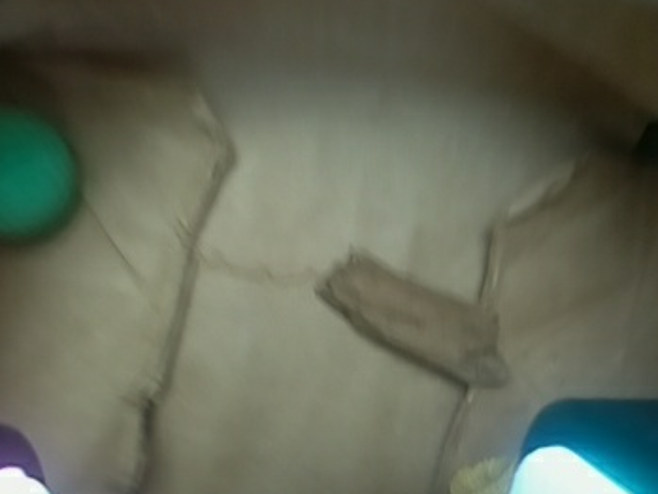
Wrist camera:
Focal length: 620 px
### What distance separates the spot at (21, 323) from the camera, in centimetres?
19.7 cm

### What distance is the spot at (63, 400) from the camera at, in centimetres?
19.7 cm

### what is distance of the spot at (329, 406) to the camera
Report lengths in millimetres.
209 mm

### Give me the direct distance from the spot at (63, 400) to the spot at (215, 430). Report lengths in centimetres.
5.2 cm

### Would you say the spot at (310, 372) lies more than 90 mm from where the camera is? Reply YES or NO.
YES

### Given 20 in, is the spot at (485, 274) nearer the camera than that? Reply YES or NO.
YES

